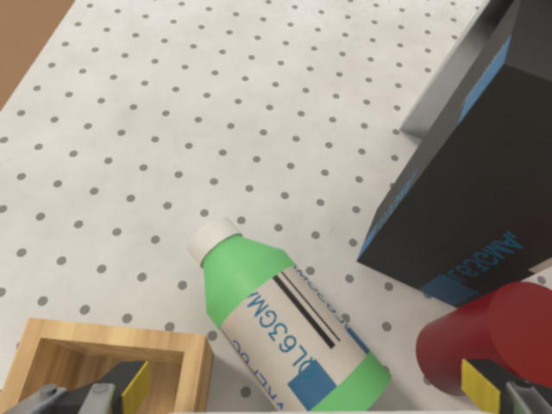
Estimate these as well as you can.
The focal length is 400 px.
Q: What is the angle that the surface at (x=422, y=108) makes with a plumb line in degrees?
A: ~25°
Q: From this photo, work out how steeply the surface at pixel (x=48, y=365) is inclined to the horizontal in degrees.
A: ~90°
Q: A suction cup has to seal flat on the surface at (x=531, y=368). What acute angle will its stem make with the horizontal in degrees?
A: ~90°
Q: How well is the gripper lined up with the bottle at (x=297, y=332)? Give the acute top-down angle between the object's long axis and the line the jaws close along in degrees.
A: ~51°
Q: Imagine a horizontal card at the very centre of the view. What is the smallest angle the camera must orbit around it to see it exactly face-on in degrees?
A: ~28°
